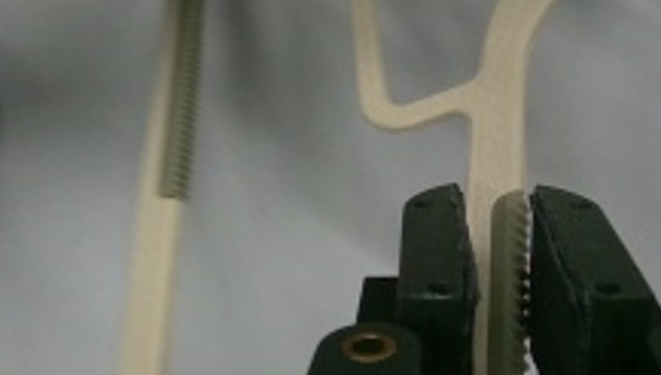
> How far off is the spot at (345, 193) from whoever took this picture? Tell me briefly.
Close to 18.6cm.
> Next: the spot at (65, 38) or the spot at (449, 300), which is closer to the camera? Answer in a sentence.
The spot at (449, 300) is closer to the camera.
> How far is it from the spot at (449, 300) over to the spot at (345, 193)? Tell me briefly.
Looks like 11.3cm.
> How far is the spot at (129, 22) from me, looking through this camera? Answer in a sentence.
I'd estimate 23.2cm.
